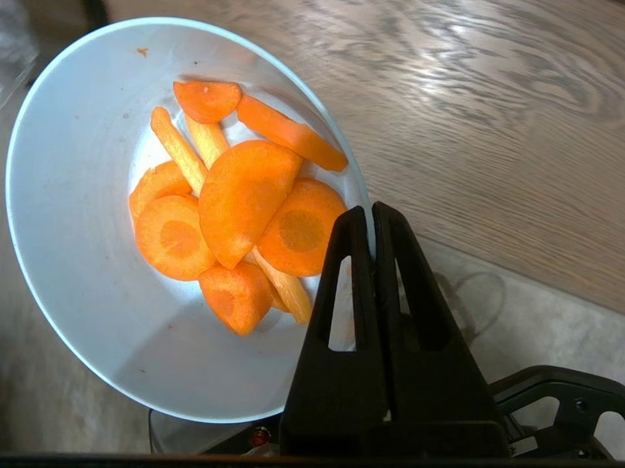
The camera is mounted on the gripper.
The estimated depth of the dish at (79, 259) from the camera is 6.5 inches.
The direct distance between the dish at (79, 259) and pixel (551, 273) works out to 28.3 inches.
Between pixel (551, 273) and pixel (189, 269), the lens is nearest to pixel (189, 269).
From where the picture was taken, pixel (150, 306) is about 7.0 inches away.
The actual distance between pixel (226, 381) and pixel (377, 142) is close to 23.8 inches.
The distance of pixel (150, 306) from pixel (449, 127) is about 23.6 inches.
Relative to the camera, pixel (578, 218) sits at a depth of 25.8 inches.
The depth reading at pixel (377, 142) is 27.9 inches.
